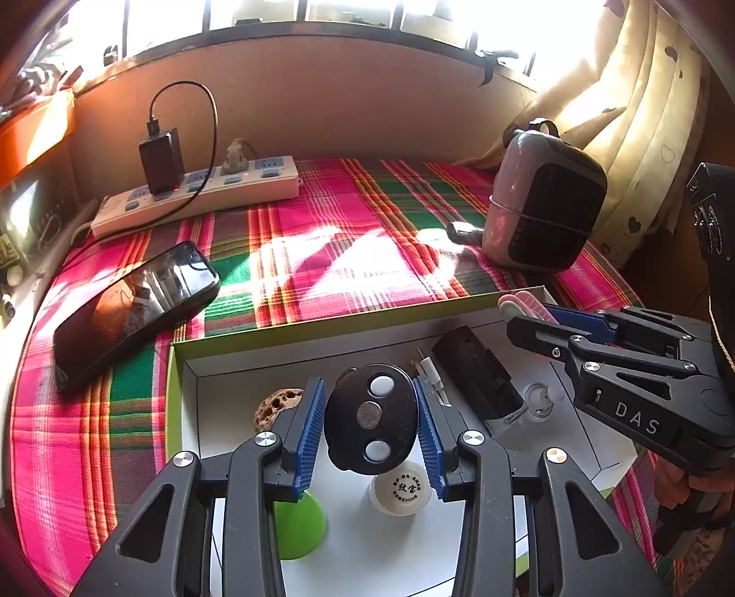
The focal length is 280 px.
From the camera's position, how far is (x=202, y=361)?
0.129 meters

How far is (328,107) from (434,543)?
1.584 ft

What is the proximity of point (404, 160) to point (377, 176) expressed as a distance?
99 mm

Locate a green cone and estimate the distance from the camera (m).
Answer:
(299, 524), 0.080 m

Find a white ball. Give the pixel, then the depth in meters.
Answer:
(401, 489), 0.104 meters

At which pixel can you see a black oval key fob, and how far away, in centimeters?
(370,420), 10.4 centimeters

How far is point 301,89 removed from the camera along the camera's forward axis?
302 millimetres

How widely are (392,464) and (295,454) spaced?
0.042m

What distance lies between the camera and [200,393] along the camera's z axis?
13.4 centimetres

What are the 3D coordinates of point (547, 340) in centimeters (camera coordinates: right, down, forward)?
(9.1, 1.4, 12.2)

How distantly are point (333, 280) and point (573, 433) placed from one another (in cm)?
20.5

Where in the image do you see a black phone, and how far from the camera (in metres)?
(133,308), 0.151 metres

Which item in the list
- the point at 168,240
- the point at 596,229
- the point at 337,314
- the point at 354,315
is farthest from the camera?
the point at 596,229

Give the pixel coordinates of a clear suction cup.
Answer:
[538,400]

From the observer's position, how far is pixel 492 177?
429mm

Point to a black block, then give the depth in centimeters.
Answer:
(478,377), 14.3 centimeters

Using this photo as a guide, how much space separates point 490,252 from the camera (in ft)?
0.774

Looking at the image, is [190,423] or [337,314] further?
[337,314]

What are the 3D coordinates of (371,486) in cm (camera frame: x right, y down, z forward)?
(0.2, 7.7, 10.8)

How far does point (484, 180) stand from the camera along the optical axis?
0.408 m

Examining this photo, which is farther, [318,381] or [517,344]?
[517,344]

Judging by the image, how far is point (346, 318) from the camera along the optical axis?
139 millimetres

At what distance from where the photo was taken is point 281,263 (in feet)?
0.683
